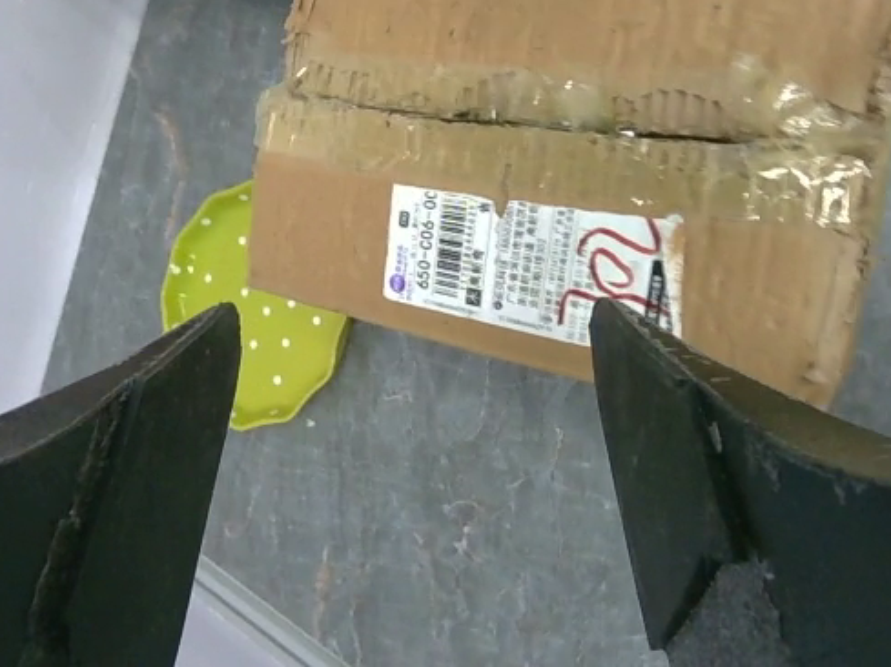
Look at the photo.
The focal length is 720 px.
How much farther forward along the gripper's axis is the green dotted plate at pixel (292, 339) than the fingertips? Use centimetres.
21.3 centimetres
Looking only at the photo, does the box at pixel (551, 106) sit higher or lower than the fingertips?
Higher
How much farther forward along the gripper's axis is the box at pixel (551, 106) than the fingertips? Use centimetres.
13.9 centimetres
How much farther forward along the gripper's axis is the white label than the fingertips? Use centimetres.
8.7 centimetres
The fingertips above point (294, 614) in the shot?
Yes
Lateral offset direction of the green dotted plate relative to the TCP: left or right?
Left
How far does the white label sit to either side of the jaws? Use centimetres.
Right 4.4 centimetres
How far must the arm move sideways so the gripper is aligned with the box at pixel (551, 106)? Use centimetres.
Right 5.3 centimetres
